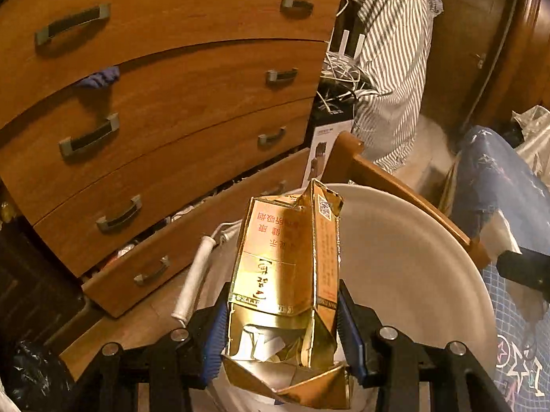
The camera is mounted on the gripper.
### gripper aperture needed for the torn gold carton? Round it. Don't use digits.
two inches

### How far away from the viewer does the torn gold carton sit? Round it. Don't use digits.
four inches

